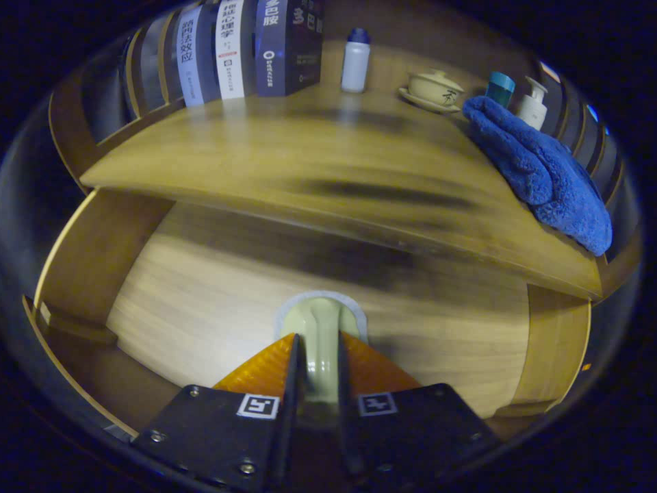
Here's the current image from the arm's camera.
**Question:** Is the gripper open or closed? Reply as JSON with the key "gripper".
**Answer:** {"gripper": "closed"}

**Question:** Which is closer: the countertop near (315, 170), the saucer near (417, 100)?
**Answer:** countertop

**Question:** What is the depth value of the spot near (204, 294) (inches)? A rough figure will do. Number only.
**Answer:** 7

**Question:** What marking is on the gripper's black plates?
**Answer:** Each plate has a square black-and-white marker on it.

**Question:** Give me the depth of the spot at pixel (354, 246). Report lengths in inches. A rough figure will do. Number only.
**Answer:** 8

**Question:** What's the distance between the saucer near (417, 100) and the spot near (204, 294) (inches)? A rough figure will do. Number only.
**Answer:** 14

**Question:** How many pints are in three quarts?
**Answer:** There are six pints in three quarts.

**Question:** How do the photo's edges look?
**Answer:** Dark and curved, with fisheye distortion

